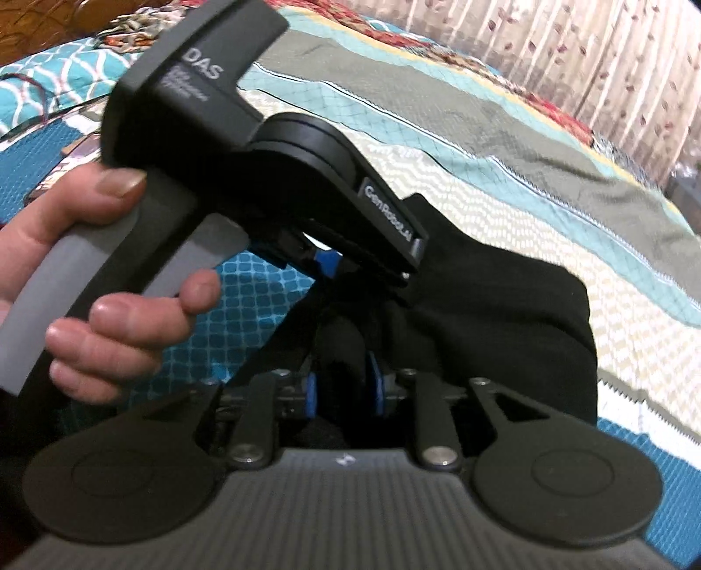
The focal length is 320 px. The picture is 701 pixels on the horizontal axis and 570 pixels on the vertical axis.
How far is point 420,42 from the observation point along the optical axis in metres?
0.907

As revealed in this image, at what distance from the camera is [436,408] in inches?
2.89

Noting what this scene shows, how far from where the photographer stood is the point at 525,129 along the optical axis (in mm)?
547

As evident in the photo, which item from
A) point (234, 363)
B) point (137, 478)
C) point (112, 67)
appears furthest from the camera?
point (112, 67)

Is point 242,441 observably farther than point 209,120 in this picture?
No

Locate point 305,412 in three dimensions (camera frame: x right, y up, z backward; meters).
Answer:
(-0.012, -0.037, -0.090)

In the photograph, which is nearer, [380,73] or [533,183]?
[533,183]

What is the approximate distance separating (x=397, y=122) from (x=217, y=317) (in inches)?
19.38

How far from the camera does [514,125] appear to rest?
0.551 meters

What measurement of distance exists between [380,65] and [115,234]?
2.511 ft

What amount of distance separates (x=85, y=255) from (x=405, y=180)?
42.0 centimetres

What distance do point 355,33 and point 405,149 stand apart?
56.5 centimetres

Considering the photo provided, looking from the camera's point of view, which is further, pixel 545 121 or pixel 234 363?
pixel 545 121

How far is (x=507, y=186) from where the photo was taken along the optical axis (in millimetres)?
477

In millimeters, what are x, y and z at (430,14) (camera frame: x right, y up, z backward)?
(347, 1104, -928)

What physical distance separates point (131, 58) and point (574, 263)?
3.342ft

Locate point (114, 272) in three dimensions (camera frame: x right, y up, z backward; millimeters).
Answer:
(-85, 5, -96)

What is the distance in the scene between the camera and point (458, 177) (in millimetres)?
488

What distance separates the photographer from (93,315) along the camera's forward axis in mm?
86

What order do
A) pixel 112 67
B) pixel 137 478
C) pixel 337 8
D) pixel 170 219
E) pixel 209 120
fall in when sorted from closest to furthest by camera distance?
pixel 137 478, pixel 209 120, pixel 170 219, pixel 112 67, pixel 337 8

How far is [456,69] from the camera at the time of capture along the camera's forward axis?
2.148ft

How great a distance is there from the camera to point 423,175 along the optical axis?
18.36 inches

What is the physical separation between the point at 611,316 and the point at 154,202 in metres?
0.516
